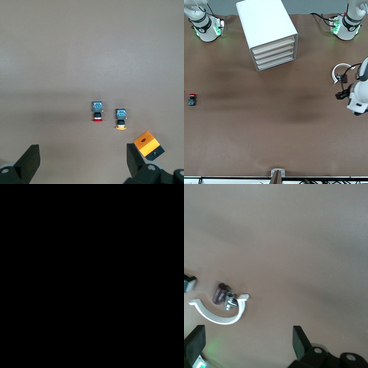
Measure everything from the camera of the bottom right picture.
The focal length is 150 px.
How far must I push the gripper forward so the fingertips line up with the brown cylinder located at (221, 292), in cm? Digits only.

24.7

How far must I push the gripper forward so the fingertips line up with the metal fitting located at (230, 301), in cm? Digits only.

26.1

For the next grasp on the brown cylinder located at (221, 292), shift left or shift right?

left

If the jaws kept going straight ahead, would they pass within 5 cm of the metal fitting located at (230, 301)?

Nope.

